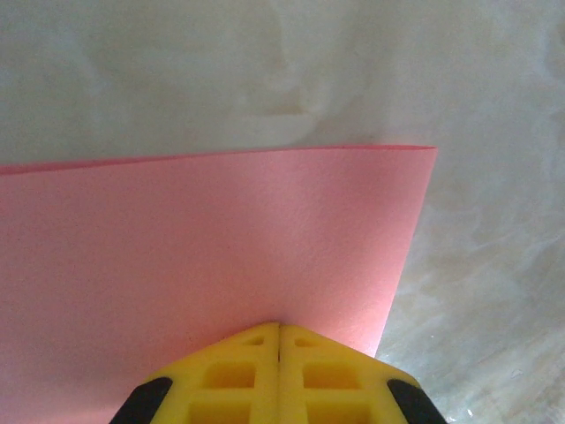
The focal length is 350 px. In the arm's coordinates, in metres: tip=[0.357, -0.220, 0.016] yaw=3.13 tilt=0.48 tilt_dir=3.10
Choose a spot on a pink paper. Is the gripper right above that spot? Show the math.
Pink paper: at (136, 262)
Spot straight below the gripper: (278, 340)
Offset right in the image ≈ -0.030 m
Offset up in the image ≈ 0.035 m
Image right, in the arm's axes = (cos(yaw), sin(yaw)) = (cos(3.13), sin(3.13)) = (-1.000, 0.012)
Image up, in the arm's axes = (-sin(yaw), cos(yaw)) = (-0.012, -1.000)
Move = offset right · image right + offset up · image up = -0.030 · (-1.000, 0.012) + 0.035 · (-0.012, -1.000) = (0.030, -0.035) m
New position = tip + move = (0.357, -0.220) + (0.030, -0.035) = (0.387, -0.255) m
Length of the move = √(0.030² + (-0.035)²) = 0.046 m
Lined up (within 0.02 m)? 0.046 ≥ 0.02, so no
